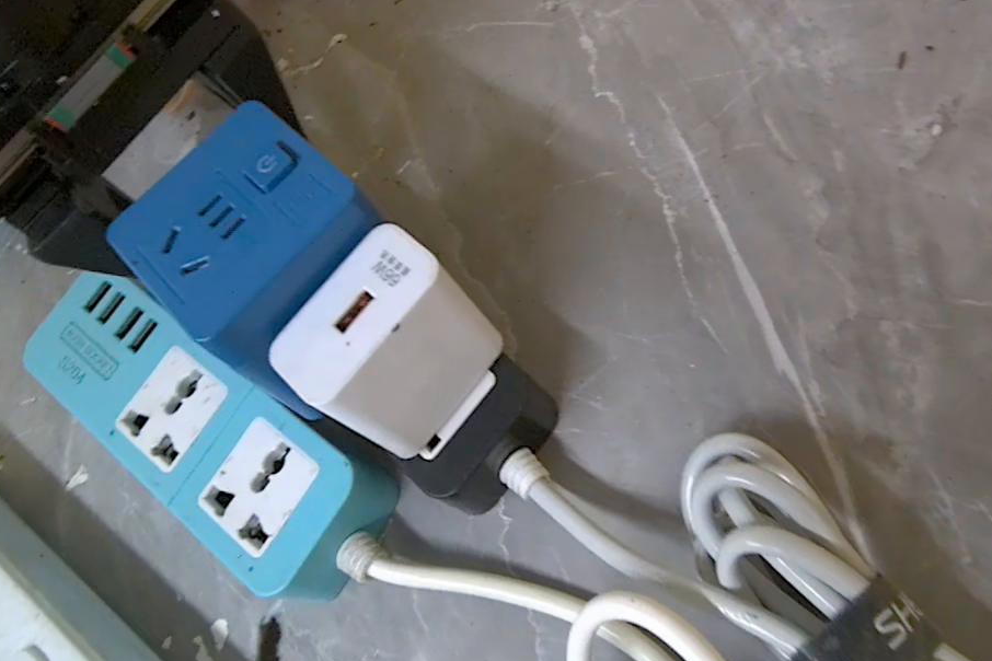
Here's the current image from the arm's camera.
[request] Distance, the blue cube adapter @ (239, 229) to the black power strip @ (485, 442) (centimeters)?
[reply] 9.2 cm
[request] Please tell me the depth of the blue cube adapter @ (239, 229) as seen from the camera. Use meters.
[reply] That's 0.203 m.
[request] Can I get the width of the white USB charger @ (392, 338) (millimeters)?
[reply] About 58 mm.
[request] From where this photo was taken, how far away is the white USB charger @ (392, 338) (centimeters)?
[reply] That's 19.6 cm.
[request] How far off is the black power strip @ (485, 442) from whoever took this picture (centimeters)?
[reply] About 23.3 cm from the camera.
